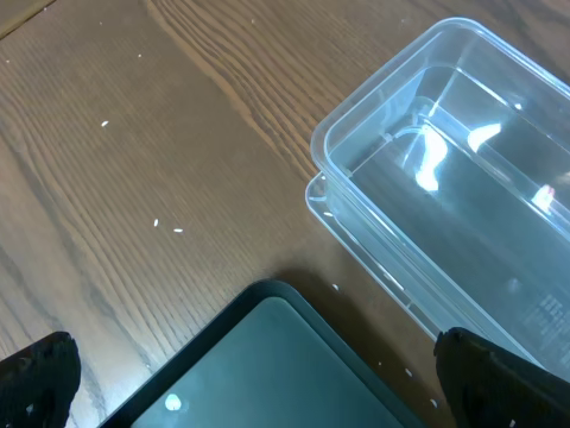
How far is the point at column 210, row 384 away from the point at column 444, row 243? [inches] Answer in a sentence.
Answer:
The segment joining the point at column 210, row 384 and the point at column 444, row 243 has a length of 8.4 inches.
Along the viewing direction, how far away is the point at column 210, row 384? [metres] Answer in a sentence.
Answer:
The estimated depth of the point at column 210, row 384 from the camera is 0.288 metres.
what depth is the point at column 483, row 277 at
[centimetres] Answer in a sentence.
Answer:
The range from the camera to the point at column 483, row 277 is 30.6 centimetres.
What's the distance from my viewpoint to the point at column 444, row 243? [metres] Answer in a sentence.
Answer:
The point at column 444, row 243 appears at a camera distance of 0.314 metres.
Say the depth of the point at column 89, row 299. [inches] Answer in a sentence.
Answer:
The distance between the lens and the point at column 89, row 299 is 12.2 inches.
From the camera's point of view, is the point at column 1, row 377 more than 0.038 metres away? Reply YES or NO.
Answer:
YES
